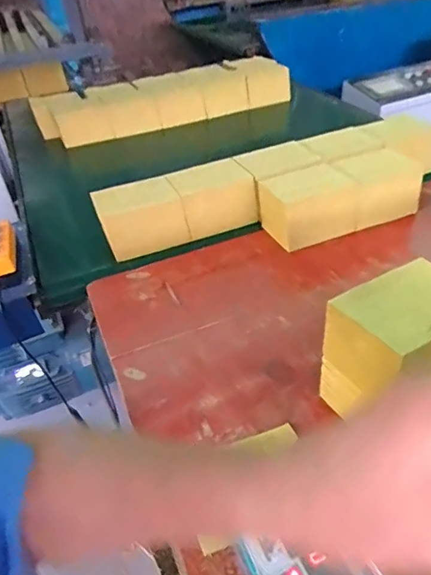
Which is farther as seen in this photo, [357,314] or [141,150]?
[141,150]

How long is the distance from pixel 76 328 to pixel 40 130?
0.616m

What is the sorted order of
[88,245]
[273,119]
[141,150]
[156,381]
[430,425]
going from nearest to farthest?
[430,425]
[156,381]
[88,245]
[141,150]
[273,119]

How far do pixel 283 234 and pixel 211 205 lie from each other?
0.530 ft

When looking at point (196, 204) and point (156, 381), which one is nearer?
point (156, 381)

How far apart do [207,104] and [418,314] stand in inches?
48.30

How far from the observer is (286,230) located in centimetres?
88.0

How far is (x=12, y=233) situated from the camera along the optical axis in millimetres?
893

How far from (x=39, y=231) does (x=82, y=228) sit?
128mm

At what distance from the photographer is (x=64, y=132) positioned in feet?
4.763

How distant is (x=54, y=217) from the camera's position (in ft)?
4.194

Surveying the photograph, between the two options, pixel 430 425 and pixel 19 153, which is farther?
pixel 19 153

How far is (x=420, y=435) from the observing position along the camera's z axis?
6.53 inches

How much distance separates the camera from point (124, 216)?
2.911ft

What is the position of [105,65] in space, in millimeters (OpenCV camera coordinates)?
(-546, -1096, 2258)

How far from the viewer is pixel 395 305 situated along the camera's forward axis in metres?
0.528

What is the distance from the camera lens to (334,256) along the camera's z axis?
0.897m

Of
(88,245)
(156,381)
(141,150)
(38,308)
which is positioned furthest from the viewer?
(141,150)

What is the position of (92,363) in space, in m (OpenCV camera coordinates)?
(-0.367, 0.227, 1.359)

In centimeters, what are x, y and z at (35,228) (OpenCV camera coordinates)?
(-48.8, -15.9, 123.6)

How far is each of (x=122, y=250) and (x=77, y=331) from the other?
51.5 centimetres

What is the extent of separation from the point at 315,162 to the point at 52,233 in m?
0.732

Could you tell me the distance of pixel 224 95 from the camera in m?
1.538
